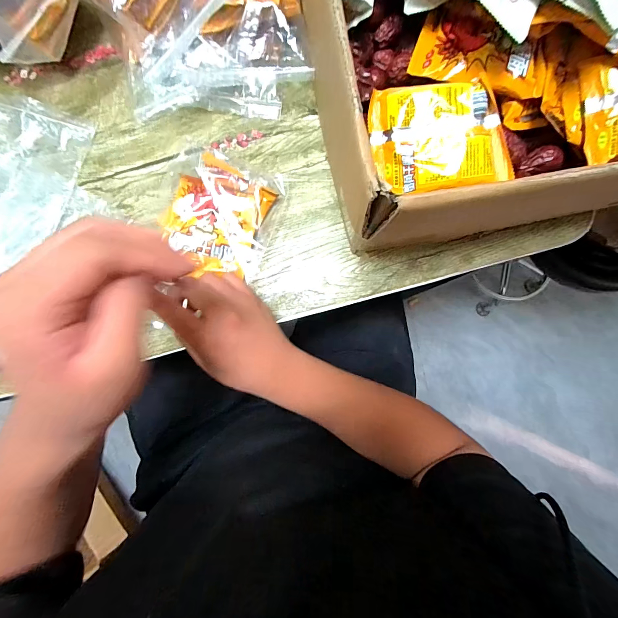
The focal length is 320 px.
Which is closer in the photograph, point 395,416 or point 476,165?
point 476,165

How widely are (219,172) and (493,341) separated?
1054 millimetres

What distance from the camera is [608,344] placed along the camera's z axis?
111.3cm

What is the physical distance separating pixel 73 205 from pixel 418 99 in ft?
1.295

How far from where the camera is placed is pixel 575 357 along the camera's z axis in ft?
3.690

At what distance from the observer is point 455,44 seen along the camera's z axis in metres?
0.280

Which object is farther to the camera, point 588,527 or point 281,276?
point 588,527

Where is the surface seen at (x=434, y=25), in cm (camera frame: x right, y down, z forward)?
(11.3, -25.6, 29.1)

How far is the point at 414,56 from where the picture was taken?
289 millimetres

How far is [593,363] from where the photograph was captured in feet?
3.701

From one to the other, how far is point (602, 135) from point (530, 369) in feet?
3.356

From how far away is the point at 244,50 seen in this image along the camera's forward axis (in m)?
0.373

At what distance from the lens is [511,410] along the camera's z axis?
1060mm

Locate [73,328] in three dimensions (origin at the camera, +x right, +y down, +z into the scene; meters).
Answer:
(-0.102, 0.008, 0.140)

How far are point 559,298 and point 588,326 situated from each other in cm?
15.7

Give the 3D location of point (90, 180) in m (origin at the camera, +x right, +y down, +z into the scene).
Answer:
(-0.264, -0.155, 0.391)

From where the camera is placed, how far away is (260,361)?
0.948 ft

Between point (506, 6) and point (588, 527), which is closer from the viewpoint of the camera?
point (506, 6)

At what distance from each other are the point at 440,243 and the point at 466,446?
0.743ft

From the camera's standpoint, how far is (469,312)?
3.569 ft

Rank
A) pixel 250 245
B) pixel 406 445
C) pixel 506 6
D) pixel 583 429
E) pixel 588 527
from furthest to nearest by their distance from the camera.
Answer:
pixel 583 429 > pixel 588 527 > pixel 250 245 > pixel 406 445 > pixel 506 6

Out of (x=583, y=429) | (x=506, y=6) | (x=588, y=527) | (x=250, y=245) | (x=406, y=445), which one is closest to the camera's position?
(x=506, y=6)

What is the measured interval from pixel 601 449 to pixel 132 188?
5.055 ft
